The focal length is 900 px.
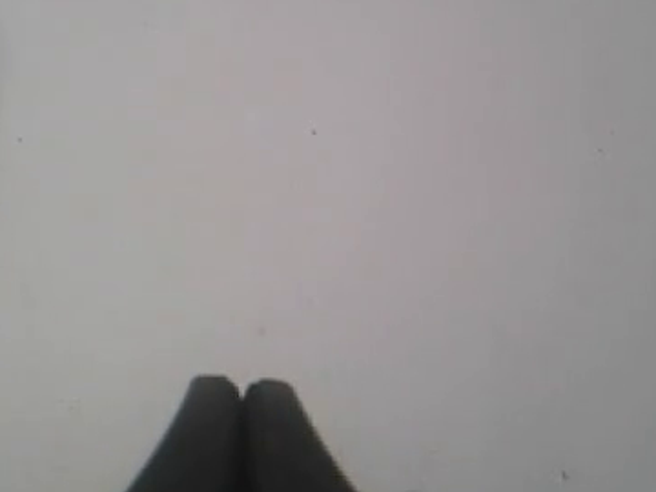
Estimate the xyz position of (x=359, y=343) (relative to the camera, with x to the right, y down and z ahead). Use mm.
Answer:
(10, 31, 289)

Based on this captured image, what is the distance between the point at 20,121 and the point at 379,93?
0.428ft

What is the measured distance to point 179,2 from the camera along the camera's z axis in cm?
33.4

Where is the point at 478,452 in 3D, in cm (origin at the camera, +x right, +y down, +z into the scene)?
(4.5, 6.3, 28.2)

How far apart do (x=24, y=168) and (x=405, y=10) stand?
0.16m

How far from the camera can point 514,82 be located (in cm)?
35.4

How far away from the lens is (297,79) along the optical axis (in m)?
0.33

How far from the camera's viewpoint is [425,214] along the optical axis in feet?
1.04

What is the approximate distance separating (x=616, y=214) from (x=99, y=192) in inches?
7.27

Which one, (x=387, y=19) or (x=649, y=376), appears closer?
(x=649, y=376)

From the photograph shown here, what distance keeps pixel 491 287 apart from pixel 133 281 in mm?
119

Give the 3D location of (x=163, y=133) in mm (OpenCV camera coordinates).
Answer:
(-57, -39, 306)

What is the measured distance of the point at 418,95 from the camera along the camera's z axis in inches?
13.40

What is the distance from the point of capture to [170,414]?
264mm

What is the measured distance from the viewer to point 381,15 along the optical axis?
35.5 cm

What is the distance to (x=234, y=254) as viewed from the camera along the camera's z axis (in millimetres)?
292

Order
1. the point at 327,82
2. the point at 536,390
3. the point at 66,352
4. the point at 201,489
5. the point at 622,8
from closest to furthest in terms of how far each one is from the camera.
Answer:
the point at 201,489, the point at 66,352, the point at 536,390, the point at 327,82, the point at 622,8

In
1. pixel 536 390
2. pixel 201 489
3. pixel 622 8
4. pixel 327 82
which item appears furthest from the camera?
pixel 622 8

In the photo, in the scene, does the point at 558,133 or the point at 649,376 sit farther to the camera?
the point at 558,133

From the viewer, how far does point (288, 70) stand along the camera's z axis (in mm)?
331

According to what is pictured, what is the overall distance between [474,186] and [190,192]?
102 mm

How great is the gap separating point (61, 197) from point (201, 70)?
0.239ft

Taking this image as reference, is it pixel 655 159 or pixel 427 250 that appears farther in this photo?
pixel 655 159
